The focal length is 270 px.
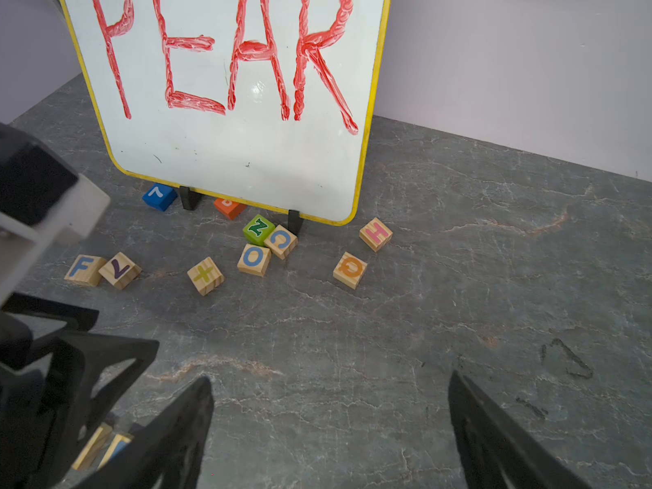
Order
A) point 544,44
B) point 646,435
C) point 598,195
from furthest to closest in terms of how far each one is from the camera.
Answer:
point 598,195
point 544,44
point 646,435

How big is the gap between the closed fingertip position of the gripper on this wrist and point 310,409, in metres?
0.20

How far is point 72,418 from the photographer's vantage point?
126 mm

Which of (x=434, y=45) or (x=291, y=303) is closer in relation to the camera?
(x=291, y=303)

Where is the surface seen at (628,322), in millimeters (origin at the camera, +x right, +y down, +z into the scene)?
(335, 81, 301)

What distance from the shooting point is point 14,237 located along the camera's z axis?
0.354 ft

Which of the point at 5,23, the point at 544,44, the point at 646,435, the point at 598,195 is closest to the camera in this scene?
the point at 646,435

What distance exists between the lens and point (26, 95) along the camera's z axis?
486mm

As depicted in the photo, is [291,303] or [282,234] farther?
[282,234]

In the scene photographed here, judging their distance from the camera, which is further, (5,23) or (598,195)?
(5,23)

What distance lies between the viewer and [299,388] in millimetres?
273

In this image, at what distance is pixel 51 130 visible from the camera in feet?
1.54

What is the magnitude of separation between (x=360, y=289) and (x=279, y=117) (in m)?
0.20

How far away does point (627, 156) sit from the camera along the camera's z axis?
40.2 centimetres

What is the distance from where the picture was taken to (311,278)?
12.95 inches

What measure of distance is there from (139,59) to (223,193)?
0.519ft

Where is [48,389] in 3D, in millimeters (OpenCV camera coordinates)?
(-128, 62, 128)

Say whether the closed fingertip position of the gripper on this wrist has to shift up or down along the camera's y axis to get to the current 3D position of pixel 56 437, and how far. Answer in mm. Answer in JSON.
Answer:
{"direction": "down", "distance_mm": 28}

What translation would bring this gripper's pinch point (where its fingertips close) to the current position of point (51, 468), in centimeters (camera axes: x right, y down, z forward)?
(-11.2, 3.5, 1.7)

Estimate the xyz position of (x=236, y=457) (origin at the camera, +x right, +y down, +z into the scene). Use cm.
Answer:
(-8.0, 17.6, 24.7)

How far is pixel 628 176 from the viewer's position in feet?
1.37

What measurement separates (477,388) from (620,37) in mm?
483

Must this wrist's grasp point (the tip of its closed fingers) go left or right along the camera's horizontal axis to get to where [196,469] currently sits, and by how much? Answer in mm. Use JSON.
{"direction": "left", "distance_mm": 43}

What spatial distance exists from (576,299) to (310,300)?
0.31 meters

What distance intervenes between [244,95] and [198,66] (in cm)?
5.6

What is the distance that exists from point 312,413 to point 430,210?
0.27m

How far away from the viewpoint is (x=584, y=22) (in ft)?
1.07
